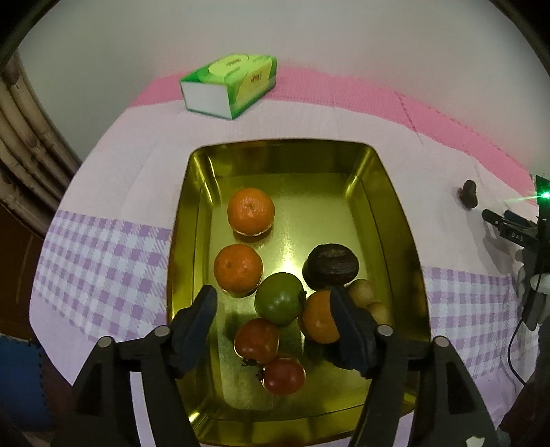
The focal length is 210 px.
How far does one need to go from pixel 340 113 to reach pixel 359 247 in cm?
21.9

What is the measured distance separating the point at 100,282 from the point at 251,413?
0.194m

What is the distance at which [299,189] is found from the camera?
21.0 cm

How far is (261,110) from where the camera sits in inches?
10.85

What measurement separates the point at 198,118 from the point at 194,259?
8.78 inches

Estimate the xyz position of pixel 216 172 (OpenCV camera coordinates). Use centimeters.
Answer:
(-5.9, -6.3, 20.5)

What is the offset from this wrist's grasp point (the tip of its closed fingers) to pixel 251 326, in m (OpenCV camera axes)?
(-0.015, 0.029, 0.005)

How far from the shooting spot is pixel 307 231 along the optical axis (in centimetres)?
19.1

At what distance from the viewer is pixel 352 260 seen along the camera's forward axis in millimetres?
152

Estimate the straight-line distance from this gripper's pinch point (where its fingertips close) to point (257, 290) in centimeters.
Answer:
2.0

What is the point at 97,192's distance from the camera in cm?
21.4

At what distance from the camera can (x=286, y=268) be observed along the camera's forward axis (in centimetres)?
17.7

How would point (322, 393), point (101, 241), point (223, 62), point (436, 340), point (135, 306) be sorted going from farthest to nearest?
point (223, 62) → point (101, 241) → point (135, 306) → point (322, 393) → point (436, 340)

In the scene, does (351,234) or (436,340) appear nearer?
(436,340)

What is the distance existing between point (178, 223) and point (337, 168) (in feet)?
0.542

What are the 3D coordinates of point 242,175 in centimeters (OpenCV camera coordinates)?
(-3.3, -6.1, 21.4)

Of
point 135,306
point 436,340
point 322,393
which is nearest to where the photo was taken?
point 436,340

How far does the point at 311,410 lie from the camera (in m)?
0.126

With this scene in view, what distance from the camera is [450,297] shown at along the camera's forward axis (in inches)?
6.40

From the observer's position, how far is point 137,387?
0.410 feet

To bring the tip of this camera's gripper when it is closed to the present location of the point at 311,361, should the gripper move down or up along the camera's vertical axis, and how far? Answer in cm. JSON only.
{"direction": "down", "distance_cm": 6.7}

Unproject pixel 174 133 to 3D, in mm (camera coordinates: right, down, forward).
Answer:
(-142, -144, 255)

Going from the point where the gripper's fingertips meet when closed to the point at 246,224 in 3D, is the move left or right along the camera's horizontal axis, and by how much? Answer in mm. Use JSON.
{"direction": "left", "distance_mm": 21}

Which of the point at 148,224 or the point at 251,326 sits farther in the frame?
the point at 148,224

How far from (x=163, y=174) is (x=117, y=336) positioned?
0.611ft

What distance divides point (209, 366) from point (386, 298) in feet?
0.536
